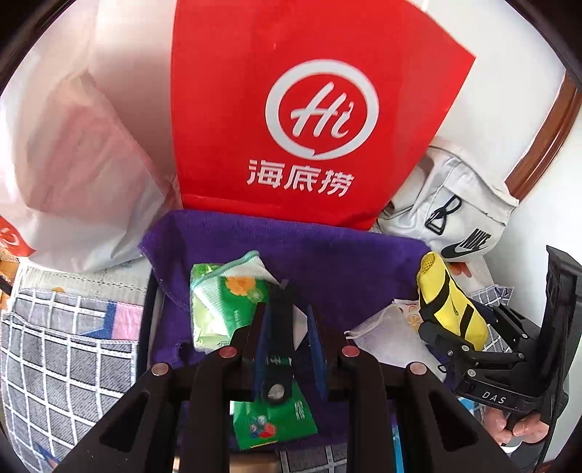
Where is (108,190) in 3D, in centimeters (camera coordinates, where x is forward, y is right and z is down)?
(12.8, -14.0, -4.9)

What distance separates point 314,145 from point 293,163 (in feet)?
0.079

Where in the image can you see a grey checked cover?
(55,349)

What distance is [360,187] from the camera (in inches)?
8.06

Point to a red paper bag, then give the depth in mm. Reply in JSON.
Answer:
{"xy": [291, 119], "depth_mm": 141}

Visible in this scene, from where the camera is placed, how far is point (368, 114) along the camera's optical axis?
137 millimetres

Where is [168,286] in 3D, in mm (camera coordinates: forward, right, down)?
(178, -106, 30)

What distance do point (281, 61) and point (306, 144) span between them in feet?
0.233

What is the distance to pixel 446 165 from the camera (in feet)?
0.674

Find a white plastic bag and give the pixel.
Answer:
(83, 175)

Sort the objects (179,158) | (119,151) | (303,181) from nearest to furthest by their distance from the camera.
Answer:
(119,151) < (179,158) < (303,181)

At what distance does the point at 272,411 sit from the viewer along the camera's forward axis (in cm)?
11.8

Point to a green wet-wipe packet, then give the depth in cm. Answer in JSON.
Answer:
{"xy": [225, 305], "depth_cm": 15.4}

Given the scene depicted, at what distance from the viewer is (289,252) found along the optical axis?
242 mm

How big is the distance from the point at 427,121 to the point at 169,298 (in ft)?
0.909

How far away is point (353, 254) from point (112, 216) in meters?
0.256

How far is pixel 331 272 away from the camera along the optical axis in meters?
0.247

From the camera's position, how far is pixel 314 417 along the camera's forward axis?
0.519 feet

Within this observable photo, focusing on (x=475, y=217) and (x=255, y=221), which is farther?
(x=475, y=217)

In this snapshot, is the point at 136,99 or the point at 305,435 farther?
the point at 136,99

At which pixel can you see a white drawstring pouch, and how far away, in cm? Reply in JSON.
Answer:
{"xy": [386, 335], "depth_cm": 18.4}

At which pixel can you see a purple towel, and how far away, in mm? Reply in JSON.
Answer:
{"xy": [327, 261], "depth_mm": 252}

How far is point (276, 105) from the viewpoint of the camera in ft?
0.428
